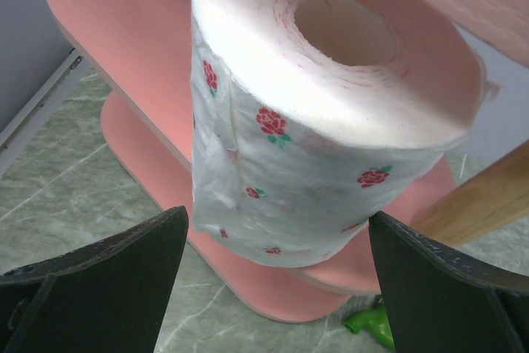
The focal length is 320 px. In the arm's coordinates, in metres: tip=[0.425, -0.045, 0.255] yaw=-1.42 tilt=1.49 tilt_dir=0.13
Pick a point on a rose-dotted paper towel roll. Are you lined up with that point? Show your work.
Rose-dotted paper towel roll: pixel (348, 112)
Going straight down, the gripper lands at: (277, 215)
Error right in the image: about 0.000 m
Error up in the image: about -0.008 m (measured in the arm's xy plane; from this camera angle, the point appears above the landing spot)
Image right, in the arm's axes = (cos(yaw), sin(yaw)) = (cos(-1.42), sin(-1.42)) = (0.150, -0.989)
Image up, in the arm's axes = (-sin(yaw), cos(yaw)) = (0.989, 0.150)
Move = error right * image right + error up * image up = 0.000 * (0.150, -0.989) + (-0.008) * (0.989, 0.150) = (-0.008, -0.001) m
New position = tip + move = (0.425, -0.045) + (-0.008, -0.001) = (0.417, -0.046) m
Distance to move = sqrt((-0.008)^2 + (-0.001)^2) = 0.008 m
Lined up (within 0.02 m)? 0.008 < 0.02, so yes
